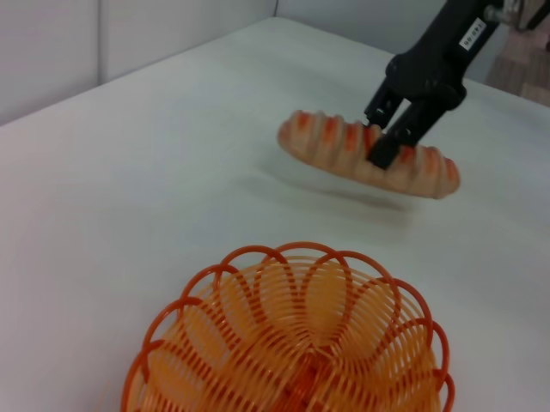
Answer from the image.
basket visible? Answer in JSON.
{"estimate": true}
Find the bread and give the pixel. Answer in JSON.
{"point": [330, 146]}
